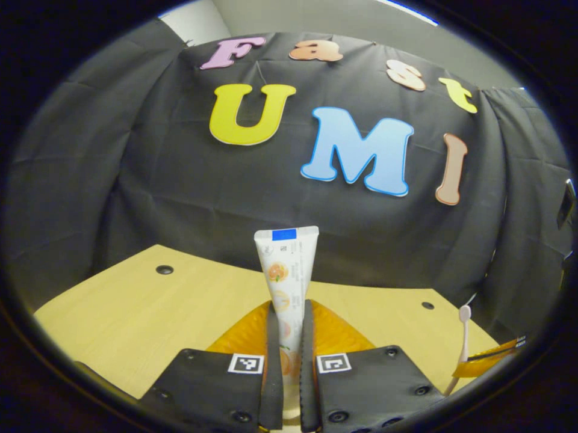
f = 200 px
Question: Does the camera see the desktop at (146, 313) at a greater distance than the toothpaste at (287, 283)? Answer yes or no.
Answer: Yes

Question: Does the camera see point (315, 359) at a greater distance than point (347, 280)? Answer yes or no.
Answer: No

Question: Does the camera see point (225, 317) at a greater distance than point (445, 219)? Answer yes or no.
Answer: No

